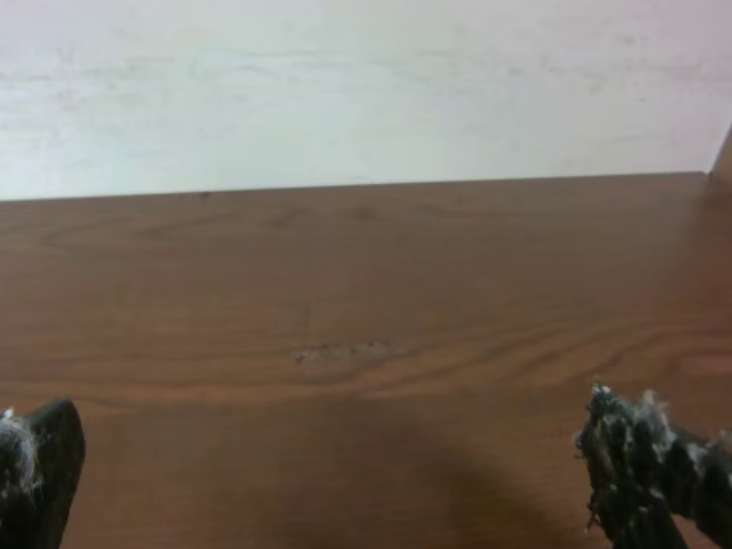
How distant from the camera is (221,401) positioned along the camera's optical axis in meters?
0.32

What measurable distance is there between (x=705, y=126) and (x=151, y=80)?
66.7 centimetres

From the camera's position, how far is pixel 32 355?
1.138 ft

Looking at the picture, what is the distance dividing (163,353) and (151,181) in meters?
0.31

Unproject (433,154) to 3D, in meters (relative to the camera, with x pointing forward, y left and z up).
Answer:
(0.617, -0.081, 0.147)

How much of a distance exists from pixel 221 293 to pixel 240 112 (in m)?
0.24

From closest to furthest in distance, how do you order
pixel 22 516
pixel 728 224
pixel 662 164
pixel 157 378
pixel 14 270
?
1. pixel 22 516
2. pixel 157 378
3. pixel 14 270
4. pixel 728 224
5. pixel 662 164

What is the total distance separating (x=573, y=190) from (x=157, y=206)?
0.50 metres

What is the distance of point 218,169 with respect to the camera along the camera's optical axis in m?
0.59

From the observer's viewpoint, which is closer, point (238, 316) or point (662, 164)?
point (238, 316)

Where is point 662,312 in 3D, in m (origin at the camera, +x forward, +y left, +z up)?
(0.424, -0.239, -0.031)

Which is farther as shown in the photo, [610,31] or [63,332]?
[610,31]

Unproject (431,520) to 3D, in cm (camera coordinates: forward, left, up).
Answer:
(26.0, -3.3, -12.7)

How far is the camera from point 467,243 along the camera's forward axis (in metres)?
0.51

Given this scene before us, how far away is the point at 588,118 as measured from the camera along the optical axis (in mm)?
623

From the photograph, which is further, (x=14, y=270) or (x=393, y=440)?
(x=14, y=270)

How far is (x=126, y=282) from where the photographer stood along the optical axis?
42.8 centimetres

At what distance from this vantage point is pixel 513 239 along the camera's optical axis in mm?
518

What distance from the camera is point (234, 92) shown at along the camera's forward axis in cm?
54.4

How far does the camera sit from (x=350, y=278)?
0.45m

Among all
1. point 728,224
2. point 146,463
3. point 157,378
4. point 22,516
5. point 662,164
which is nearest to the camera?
point 22,516

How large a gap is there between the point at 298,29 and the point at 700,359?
1.538ft

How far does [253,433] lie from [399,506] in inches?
3.79
